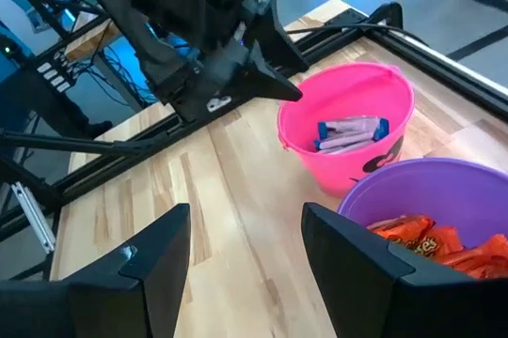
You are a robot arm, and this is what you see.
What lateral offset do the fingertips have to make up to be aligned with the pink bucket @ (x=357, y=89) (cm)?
16.0 centimetres right, more or less.
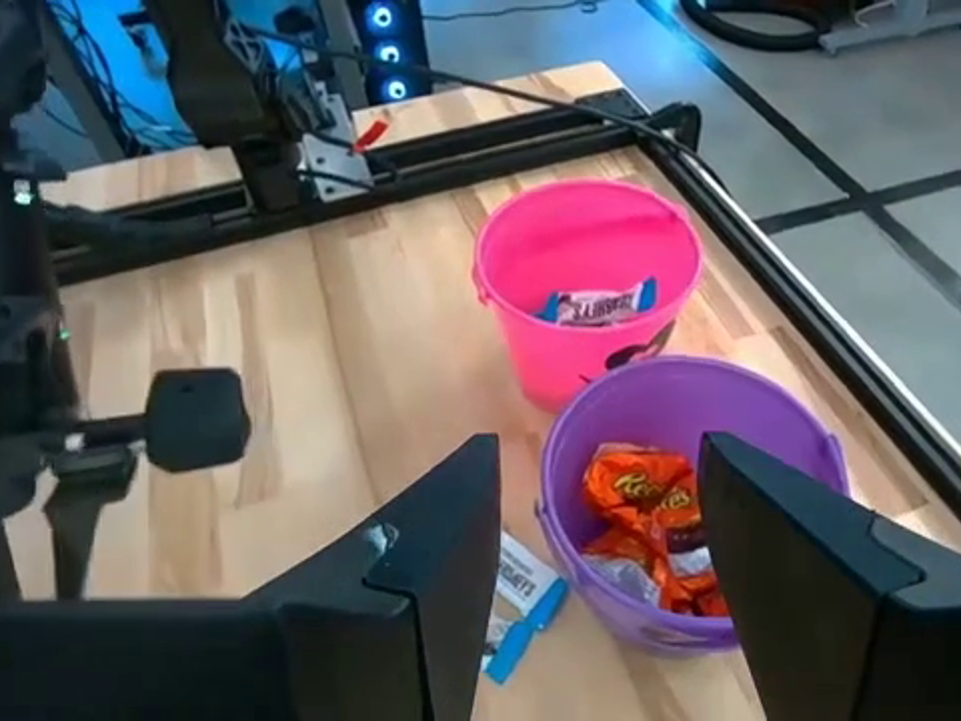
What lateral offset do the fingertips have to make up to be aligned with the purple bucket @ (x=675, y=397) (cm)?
5.8 centimetres right, more or less.
